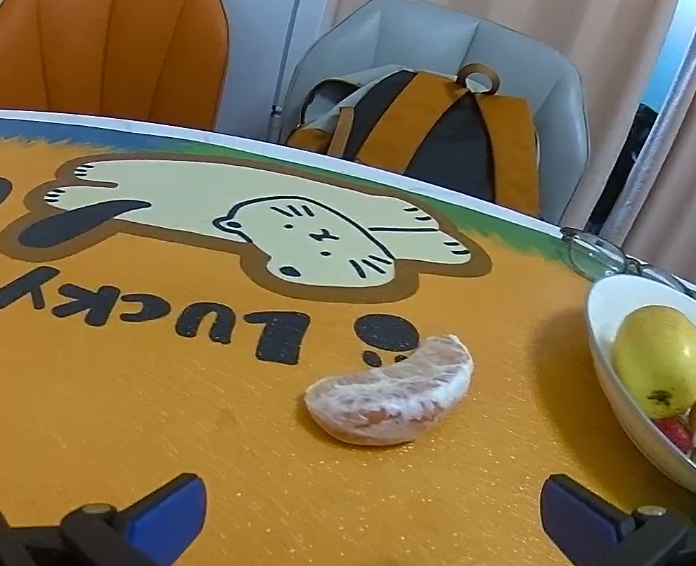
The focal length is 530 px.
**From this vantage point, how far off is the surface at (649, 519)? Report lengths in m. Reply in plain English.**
The z-distance from the camera to the surface at (649, 519) is 0.083 m.

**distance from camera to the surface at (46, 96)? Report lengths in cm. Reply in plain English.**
The surface at (46, 96) is at a depth of 80.9 cm.

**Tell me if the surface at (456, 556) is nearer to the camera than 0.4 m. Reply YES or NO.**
YES.

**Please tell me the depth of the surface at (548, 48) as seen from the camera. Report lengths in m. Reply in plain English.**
The range from the camera to the surface at (548, 48) is 0.766 m.

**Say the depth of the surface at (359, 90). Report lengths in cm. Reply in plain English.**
Relative to the camera, the surface at (359, 90) sits at a depth of 73.8 cm.

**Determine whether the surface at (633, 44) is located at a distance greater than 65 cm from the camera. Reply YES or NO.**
YES.

